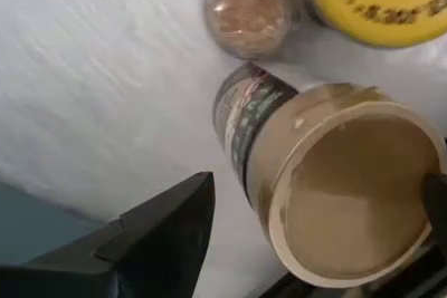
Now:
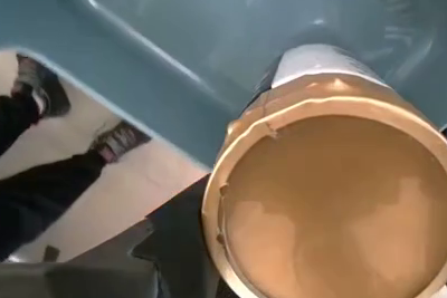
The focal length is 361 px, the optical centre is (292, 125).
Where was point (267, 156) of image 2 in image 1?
moved
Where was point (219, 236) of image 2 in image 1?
moved
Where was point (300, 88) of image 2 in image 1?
moved
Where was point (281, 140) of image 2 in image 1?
moved
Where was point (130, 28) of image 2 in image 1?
out of view
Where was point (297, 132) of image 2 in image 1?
moved
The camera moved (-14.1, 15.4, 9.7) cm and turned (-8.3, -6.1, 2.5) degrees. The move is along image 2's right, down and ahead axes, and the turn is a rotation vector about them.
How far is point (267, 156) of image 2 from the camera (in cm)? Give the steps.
In image 1: it moved, so can't triangulate
Depth by eye ≈ 8.1 cm
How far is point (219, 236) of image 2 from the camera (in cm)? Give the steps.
In image 1: it moved, so can't triangulate
Depth by eye ≈ 8.2 cm
